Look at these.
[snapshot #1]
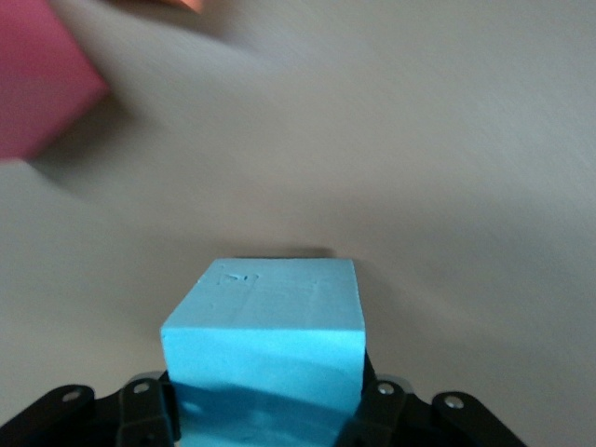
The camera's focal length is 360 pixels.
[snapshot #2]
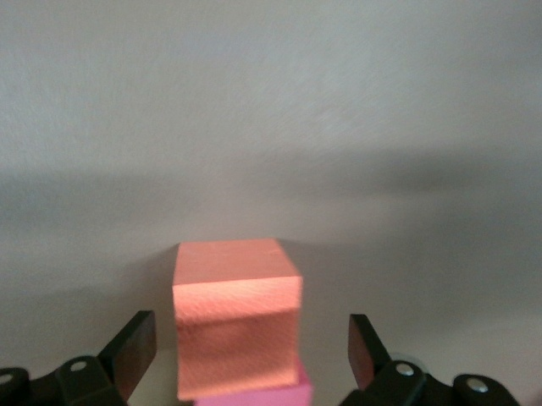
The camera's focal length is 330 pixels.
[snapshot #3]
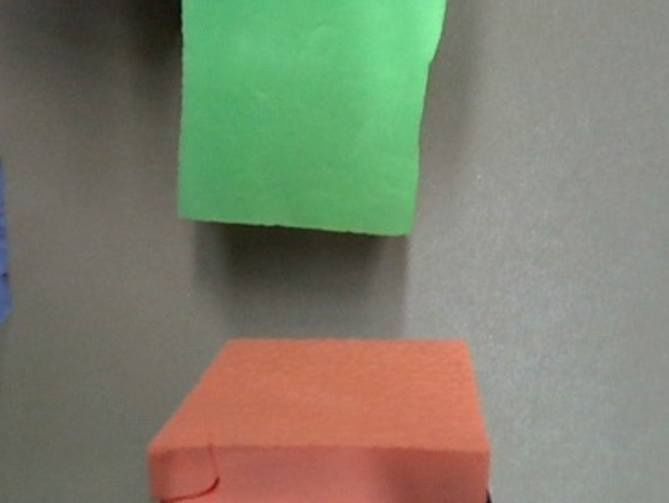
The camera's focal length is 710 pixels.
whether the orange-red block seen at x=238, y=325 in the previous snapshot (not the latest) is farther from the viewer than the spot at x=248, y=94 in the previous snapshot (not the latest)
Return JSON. {"estimate": false}
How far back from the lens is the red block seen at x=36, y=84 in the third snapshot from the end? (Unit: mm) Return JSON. {"estimate_mm": 127}
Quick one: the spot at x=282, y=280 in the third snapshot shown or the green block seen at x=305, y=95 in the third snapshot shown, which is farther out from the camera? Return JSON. {"estimate": "spot at x=282, y=280 in the third snapshot shown"}
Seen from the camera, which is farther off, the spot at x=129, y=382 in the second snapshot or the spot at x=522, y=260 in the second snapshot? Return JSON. {"estimate": "spot at x=522, y=260 in the second snapshot"}
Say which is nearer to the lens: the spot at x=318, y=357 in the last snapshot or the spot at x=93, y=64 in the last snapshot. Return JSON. {"estimate": "spot at x=318, y=357 in the last snapshot"}
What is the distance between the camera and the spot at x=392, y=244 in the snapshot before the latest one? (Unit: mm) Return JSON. {"estimate_mm": 231}
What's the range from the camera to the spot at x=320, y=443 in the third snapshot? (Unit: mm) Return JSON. {"estimate_mm": 121}
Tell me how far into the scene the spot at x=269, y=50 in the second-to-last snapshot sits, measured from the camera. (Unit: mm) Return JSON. {"estimate_mm": 189}
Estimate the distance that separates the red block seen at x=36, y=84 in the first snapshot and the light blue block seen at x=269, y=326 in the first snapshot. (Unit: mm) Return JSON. {"estimate_mm": 118}
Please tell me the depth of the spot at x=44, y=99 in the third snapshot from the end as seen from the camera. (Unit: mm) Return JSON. {"estimate_mm": 138}
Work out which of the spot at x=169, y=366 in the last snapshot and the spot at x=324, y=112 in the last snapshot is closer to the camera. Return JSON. {"estimate": "spot at x=324, y=112 in the last snapshot"}
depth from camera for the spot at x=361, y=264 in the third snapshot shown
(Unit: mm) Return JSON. {"estimate_mm": 239}
